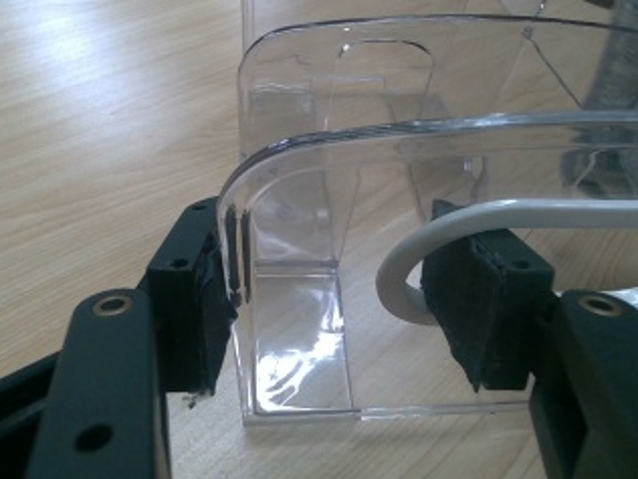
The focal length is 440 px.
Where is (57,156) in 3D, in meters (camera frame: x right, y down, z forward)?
(-0.160, -0.051, 0.261)

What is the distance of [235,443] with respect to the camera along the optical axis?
6.79 inches

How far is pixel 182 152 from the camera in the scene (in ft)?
0.895

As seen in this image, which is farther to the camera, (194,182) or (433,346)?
(194,182)

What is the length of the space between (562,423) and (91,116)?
0.310 m

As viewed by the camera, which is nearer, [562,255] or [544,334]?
[544,334]

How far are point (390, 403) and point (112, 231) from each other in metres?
0.165

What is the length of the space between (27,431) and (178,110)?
26.8 centimetres

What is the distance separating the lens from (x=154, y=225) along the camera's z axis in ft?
0.771

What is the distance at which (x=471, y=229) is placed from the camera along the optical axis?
0.089m

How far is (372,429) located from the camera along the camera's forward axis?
181 mm

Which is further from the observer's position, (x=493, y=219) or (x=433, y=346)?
(x=433, y=346)

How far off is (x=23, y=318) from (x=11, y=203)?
7.8 cm

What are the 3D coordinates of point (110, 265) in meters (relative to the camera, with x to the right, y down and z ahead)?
(-0.106, 0.013, 0.217)

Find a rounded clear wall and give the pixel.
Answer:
(481,156)

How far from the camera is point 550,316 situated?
0.076 metres

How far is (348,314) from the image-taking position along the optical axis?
207mm

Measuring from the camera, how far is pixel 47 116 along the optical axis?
0.931 ft
